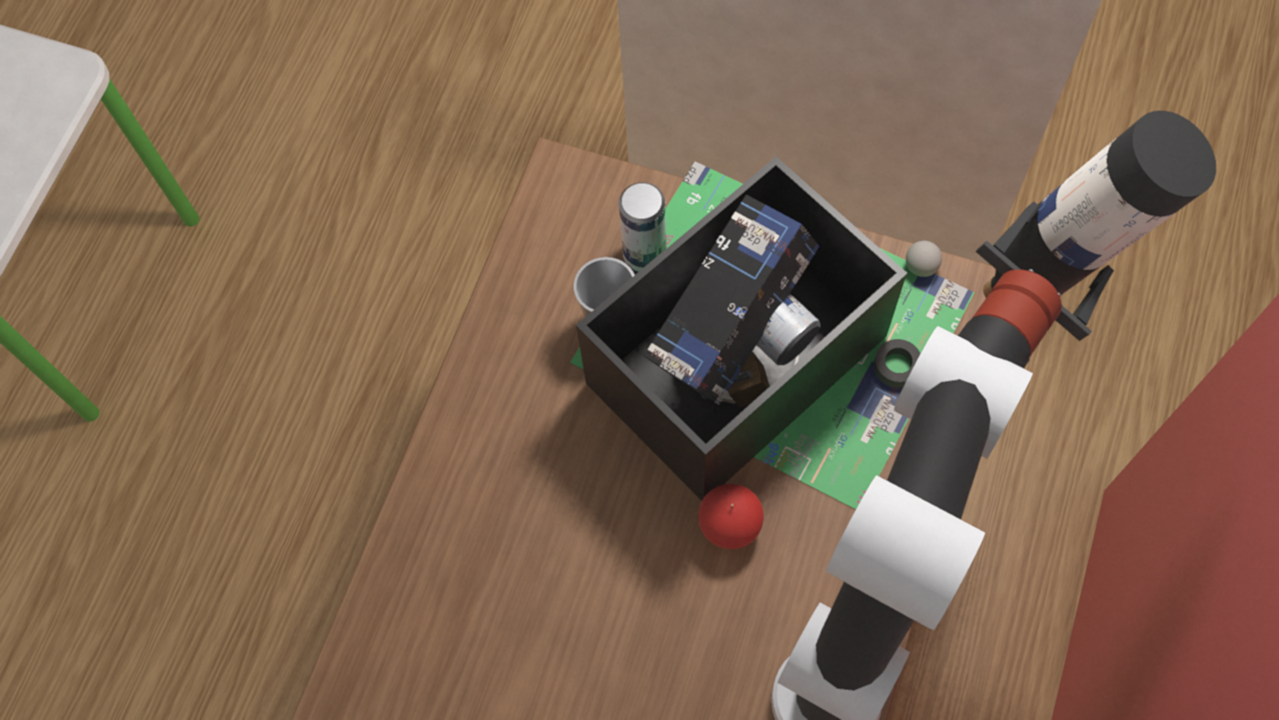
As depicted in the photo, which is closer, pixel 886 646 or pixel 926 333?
pixel 886 646

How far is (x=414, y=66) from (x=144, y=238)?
1.854 ft

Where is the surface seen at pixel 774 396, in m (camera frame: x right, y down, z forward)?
(0.141, 0.038, 1.520)

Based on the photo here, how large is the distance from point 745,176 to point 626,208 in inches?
31.30

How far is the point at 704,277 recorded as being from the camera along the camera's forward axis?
4.993 feet

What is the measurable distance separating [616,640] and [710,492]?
0.192m

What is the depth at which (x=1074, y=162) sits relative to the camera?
2.514 meters

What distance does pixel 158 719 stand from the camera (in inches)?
86.23

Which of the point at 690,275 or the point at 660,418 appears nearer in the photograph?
the point at 660,418

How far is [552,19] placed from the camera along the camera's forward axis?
8.729 feet

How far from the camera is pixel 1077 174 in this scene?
1.381 meters

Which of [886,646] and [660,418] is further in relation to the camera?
[660,418]

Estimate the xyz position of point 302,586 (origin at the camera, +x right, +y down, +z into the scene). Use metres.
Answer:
(-0.526, 0.353, 2.263)

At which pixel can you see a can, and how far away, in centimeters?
(642,224), 163.8 centimeters

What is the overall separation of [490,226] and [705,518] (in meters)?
1.056

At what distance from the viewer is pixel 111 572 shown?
228.1 cm

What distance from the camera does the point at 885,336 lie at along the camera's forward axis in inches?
67.37

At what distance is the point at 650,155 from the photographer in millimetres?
2441
